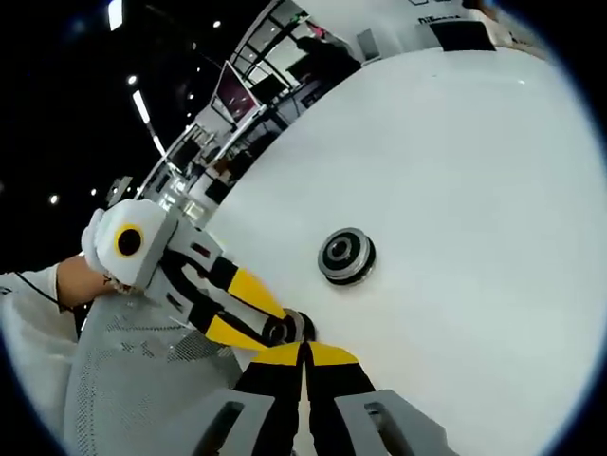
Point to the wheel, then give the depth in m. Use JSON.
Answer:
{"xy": [292, 328], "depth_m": 0.132}

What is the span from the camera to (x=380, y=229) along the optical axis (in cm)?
15.4

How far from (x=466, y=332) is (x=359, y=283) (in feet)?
0.27

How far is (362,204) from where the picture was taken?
18.2 centimetres

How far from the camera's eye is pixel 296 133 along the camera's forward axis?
0.49m

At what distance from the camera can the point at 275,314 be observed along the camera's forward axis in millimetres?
142

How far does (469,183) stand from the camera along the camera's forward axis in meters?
0.12

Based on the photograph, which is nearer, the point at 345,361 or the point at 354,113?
the point at 345,361

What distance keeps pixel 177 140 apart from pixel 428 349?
6177mm

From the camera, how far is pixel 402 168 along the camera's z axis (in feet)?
0.57

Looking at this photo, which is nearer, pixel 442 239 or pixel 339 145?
pixel 442 239

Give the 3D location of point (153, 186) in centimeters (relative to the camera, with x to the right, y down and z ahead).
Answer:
(-425.8, -160.7, 428.4)

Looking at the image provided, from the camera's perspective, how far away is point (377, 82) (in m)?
0.40

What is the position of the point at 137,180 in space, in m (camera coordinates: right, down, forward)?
(-4.495, -1.686, 3.775)

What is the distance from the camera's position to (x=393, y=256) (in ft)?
0.44

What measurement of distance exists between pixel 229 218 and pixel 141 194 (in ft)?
19.68

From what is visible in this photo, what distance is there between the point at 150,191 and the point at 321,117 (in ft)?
19.52

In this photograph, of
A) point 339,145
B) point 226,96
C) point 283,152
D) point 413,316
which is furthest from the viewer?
point 226,96
